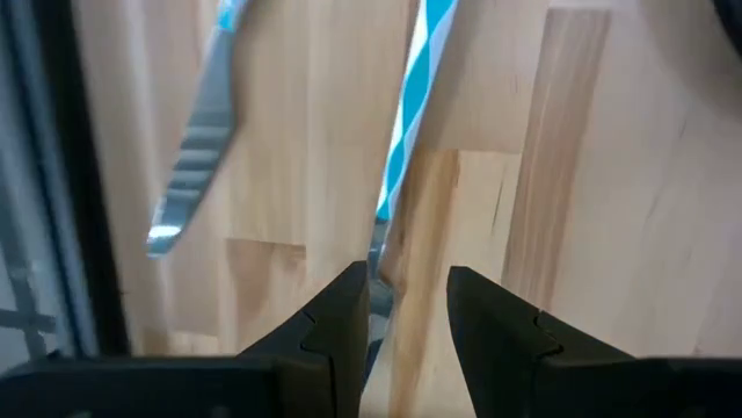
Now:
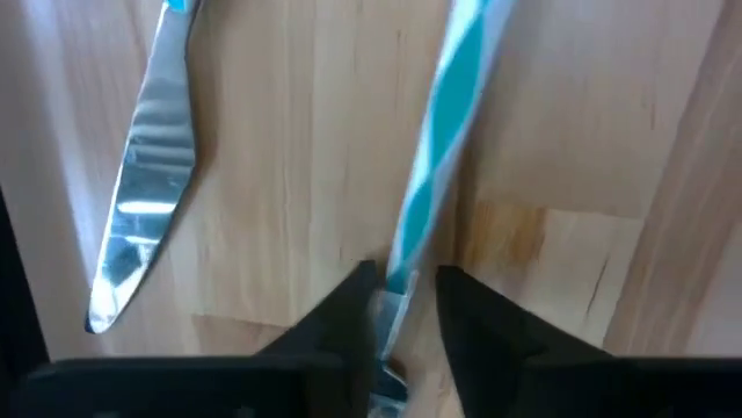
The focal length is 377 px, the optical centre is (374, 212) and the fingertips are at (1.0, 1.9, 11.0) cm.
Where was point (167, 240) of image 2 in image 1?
[209, 186]
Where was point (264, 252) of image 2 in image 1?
[276, 188]
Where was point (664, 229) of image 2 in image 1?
[535, 159]
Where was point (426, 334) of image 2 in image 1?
[406, 253]
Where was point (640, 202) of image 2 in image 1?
[518, 139]
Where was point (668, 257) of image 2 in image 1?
[539, 181]
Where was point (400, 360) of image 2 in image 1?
[387, 275]
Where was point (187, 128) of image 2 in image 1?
[227, 105]
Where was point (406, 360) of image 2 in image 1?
[392, 275]
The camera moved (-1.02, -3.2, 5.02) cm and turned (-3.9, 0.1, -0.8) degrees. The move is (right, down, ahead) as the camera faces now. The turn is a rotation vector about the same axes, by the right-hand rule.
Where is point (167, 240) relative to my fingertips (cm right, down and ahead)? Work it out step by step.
In image 1: (209, 186)
Lens distortion: small
Corrected for the turn = (209, 186) rotated by (3.9, -0.1, 0.8) degrees = (208, 158)
Disparity in y = 158 − 240 = -82 px
Pixels from centre = 158 − 212 = -54 px
Depth = (focal length × move down − pixels from centre × move ahead) / disparity = (377 × (-3.2) − (-54) × 5.02) / (-82) = (-1206.4 − (-271.08)) / (-82) = -935.32 / (-82) = 11.4 cm
Right of the camera = (x − centre x) × depth / focal length = (167 − 374) × 11.4 / 377 = -6.3 cm
Down from the camera = (y − centre y) × depth / focal length = (240 − 212) × 11.4 / 377 = 0.8 cm
Offset = (right, down, depth) − fingertips = (-6.3, 0.8, 11.4) − (1.0, 1.9, 11.0) = (-7.3, -1.1, 0.4) cm
Between the fingers? no
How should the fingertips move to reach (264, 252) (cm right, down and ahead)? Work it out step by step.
In image 1: (276, 188)
Lens distortion: small
Corrected for the turn = (276, 188) rotated by (3.9, -0.1, 0.8) degrees = (275, 161)
Disparity in y = 161 − 252 = -91 px
Pixels from centre = 161 − 212 = -51 px
Depth = (focal length × move down − pixels from centre × move ahead) / disparity = (377 × (-3.2) − (-51) × 5.02) / (-91) = (-1206.4 − (-256.02)) / (-91) = -950.38 / (-91) = 10.4 cm
Right of the camera = (x − centre x) × depth / focal length = (264 − 374) × 10.4 / 377 = -3.0 cm
Down from the camera = (y − centre y) × depth / focal length = (252 − 212) × 10.4 / 377 = 1.1 cm
Offset = (right, down, depth) − fingertips = (-3.0, 1.1, 10.4) − (1.0, 1.9, 11.0) = (-4.0, -0.8, -0.6) cm
Between the fingers? maybe
